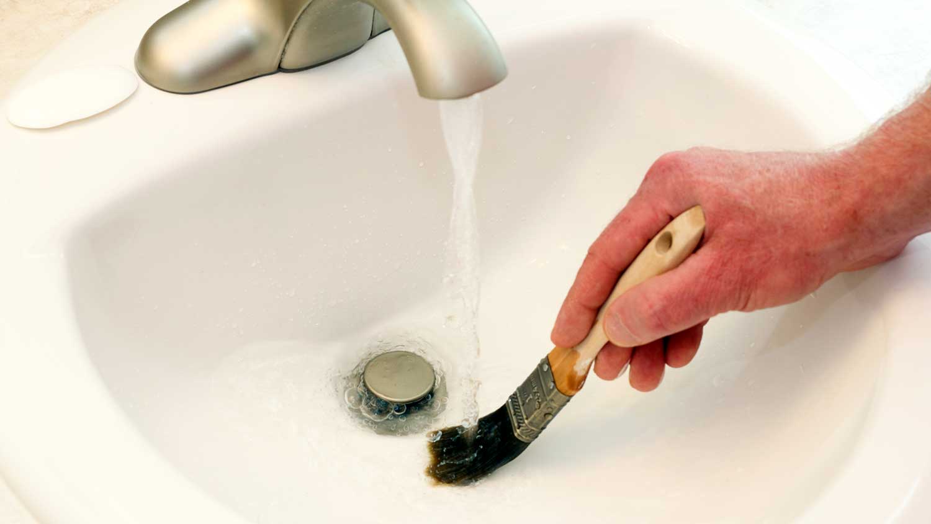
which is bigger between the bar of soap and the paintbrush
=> The paintbrush is physically larger.
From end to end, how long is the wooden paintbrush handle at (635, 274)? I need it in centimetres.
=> I make the wooden paintbrush handle at (635, 274) about 10.6 centimeters.
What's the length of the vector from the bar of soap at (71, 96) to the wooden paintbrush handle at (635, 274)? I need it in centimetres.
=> Best guess: 29.6 centimeters.
